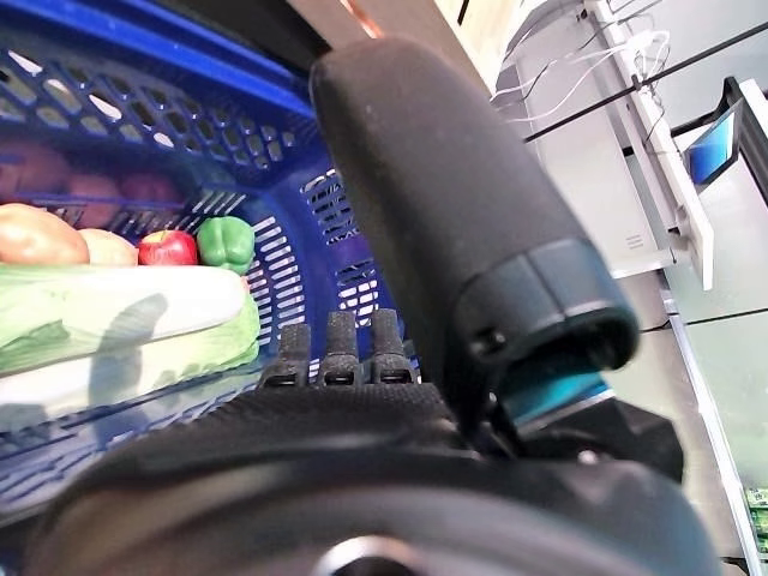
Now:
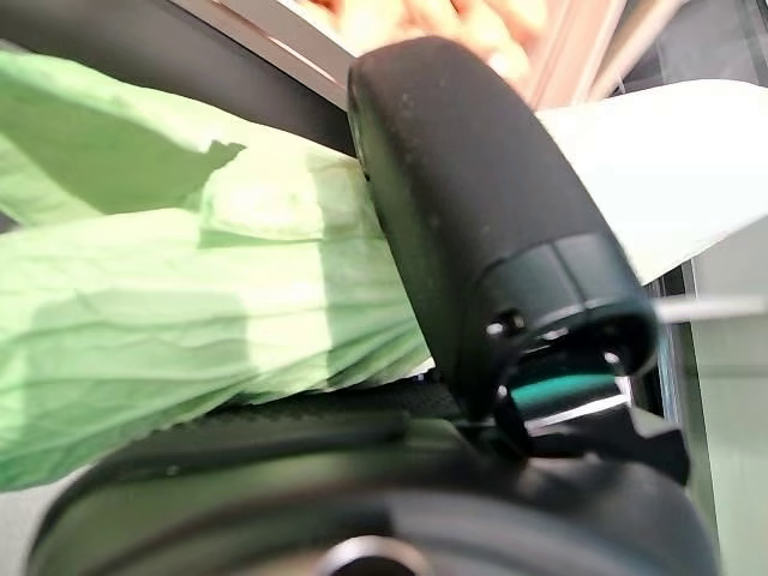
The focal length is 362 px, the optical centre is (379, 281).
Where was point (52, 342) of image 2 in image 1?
out of view
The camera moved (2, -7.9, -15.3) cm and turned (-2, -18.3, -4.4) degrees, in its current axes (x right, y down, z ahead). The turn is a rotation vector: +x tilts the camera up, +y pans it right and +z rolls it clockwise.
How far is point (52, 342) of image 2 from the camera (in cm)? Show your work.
In image 1: out of view, so can't triangulate
Depth by eye ≈ 7.4 cm
